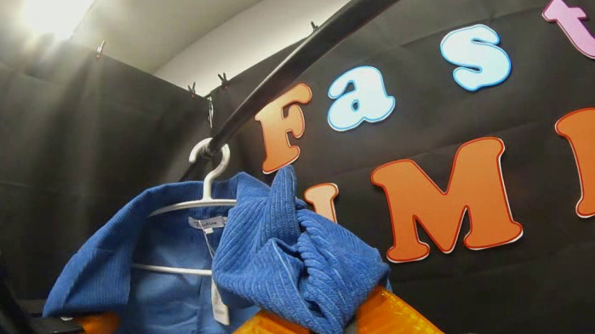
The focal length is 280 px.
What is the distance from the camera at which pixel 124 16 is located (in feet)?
5.33

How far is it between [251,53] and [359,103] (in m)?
1.07

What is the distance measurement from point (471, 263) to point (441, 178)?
0.941 ft

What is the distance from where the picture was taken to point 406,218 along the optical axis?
0.71 meters

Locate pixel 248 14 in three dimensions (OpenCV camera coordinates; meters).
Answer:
(-0.433, -1.395, 1.870)

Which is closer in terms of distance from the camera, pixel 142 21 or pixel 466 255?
pixel 466 255

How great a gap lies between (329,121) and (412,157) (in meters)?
0.34

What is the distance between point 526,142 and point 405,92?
16.65 inches

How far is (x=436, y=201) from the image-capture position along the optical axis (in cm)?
66.7

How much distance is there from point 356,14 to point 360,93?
0.82 meters

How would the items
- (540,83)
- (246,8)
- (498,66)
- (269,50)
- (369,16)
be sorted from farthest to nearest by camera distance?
1. (246,8)
2. (269,50)
3. (498,66)
4. (540,83)
5. (369,16)

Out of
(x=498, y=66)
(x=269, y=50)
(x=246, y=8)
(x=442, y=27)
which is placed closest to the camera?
(x=498, y=66)

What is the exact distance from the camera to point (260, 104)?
0.24m

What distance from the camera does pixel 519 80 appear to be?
563 millimetres

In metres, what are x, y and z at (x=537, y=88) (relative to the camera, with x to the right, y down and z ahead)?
(0.681, -0.250, 0.523)

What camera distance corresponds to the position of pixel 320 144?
0.95 metres

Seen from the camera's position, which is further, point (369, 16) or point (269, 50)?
point (269, 50)

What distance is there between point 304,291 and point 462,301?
745 millimetres

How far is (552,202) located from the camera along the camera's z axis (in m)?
0.46

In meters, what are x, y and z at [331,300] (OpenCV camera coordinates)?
(0.011, 0.057, 0.091)

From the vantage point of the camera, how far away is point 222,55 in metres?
1.78

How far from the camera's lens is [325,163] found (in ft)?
3.03

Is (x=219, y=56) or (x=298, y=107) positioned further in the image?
(x=219, y=56)
